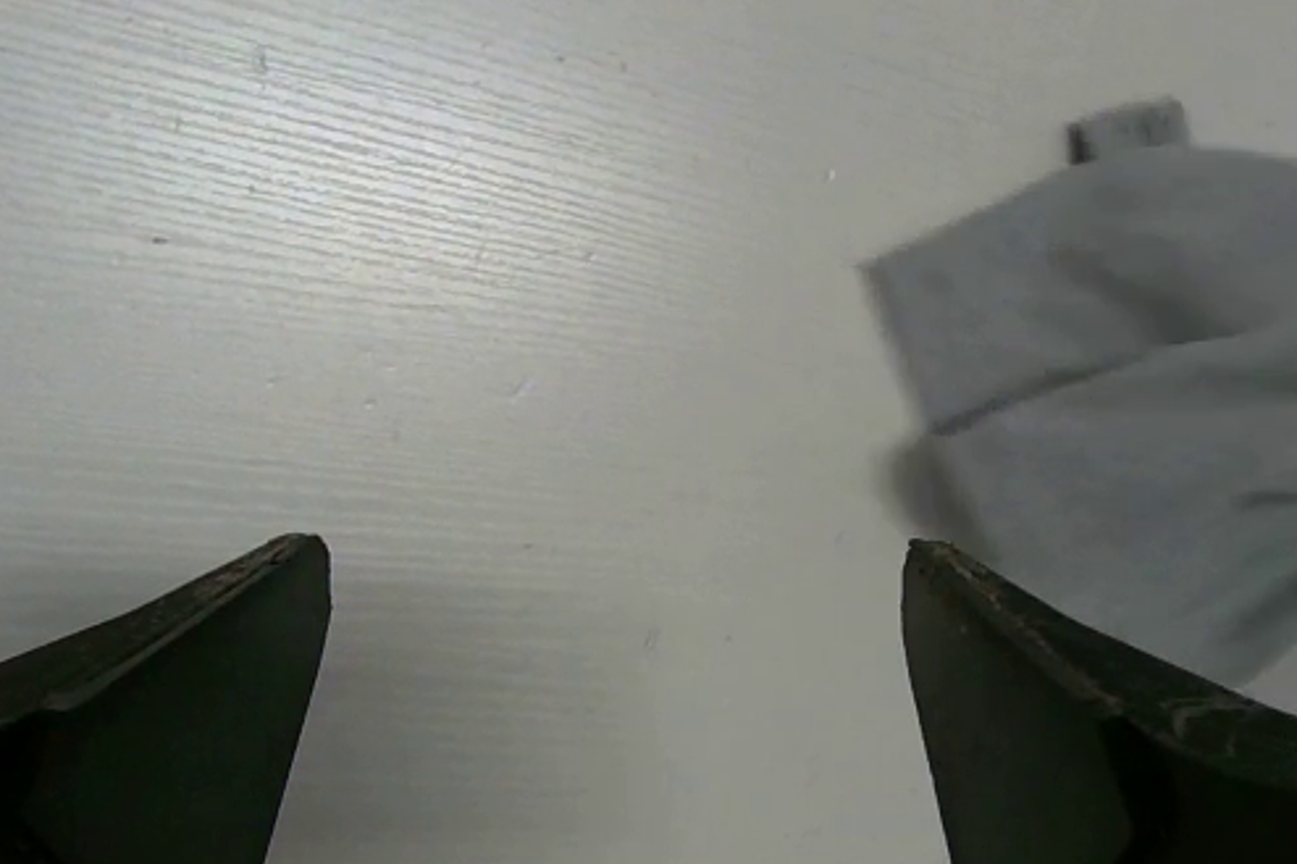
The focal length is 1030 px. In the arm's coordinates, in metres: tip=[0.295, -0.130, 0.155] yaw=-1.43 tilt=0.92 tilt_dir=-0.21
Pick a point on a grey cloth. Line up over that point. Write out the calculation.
Grey cloth: pixel (1206, 371)
Going straight down, the gripper lands at: (412, 488)
Gap right in the image: about 0.279 m
Gap up in the image: about 0.035 m
Image right, in the arm's axes = (cos(yaw), sin(yaw)) = (cos(-1.43), sin(-1.43)) = (0.140, -0.990)
Image up, in the arm's axes = (-sin(yaw), cos(yaw)) = (0.990, 0.140)
Move = gap right * image right + gap up * image up = 0.279 * (0.140, -0.990) + 0.035 * (0.990, 0.140) = (0.074, -0.271) m
Target = tip + move = (0.295, -0.130) + (0.074, -0.271) = (0.369, -0.401) m
Length of the move = sqrt(0.074^2 + (-0.271)^2) = 0.281 m
Lined up before the move (within 0.02 m)? 0.281 >= 0.02, so no
